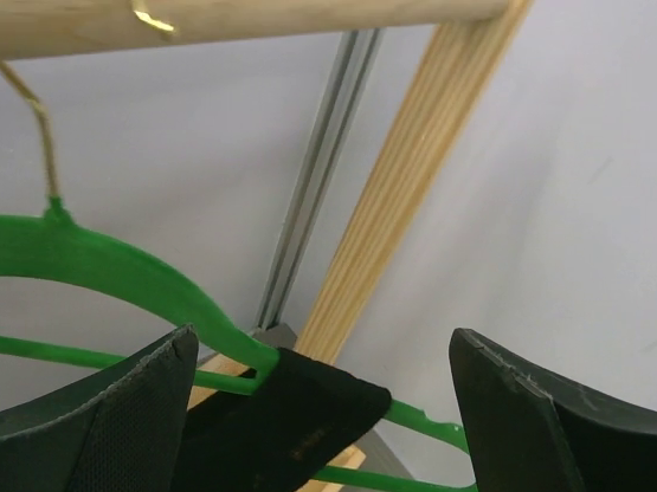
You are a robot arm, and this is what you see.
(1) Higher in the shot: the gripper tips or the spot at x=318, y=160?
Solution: The spot at x=318, y=160
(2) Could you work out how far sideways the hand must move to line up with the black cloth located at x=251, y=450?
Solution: Left by 0.035 m
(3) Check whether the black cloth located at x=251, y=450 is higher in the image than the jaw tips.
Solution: No
